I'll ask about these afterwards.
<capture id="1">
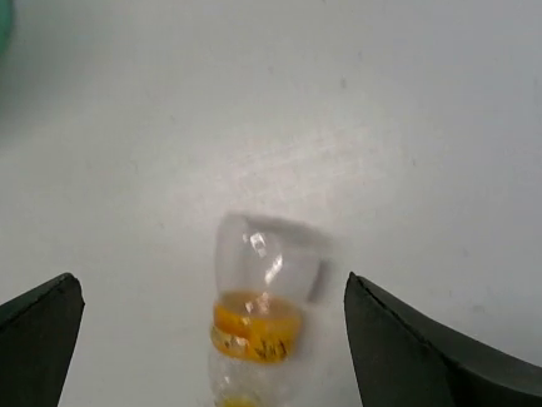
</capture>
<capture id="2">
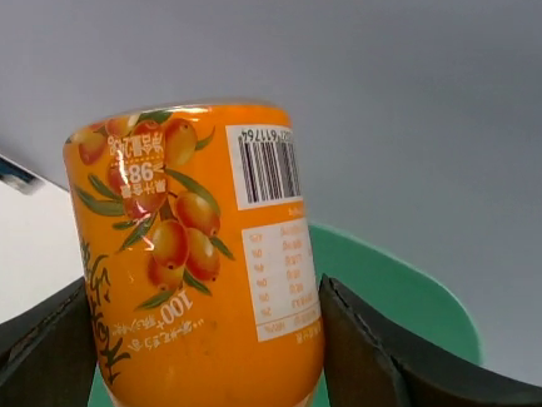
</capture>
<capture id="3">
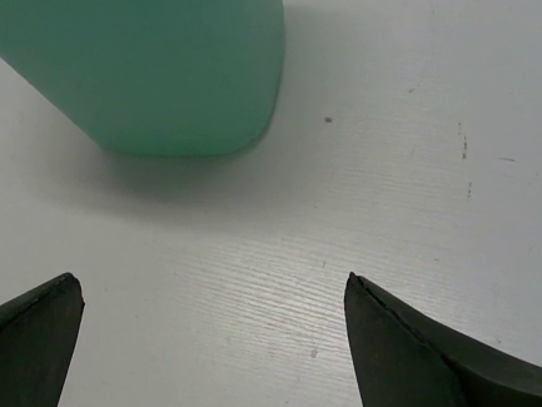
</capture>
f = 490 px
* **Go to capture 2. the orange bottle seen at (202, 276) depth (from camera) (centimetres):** 10.6
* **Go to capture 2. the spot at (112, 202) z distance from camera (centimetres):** 10.8
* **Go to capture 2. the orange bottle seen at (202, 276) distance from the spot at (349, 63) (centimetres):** 28.1
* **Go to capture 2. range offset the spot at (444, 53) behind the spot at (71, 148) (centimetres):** 20.4
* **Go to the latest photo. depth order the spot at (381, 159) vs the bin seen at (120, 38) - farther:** spot at (381, 159)
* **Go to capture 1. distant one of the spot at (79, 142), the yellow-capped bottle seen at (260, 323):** spot at (79, 142)
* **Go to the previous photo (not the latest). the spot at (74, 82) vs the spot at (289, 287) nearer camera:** spot at (289, 287)
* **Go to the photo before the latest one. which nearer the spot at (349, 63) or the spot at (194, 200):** spot at (194, 200)
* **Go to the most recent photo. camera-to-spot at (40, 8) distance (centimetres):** 25.4
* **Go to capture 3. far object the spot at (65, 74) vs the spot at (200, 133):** spot at (200, 133)
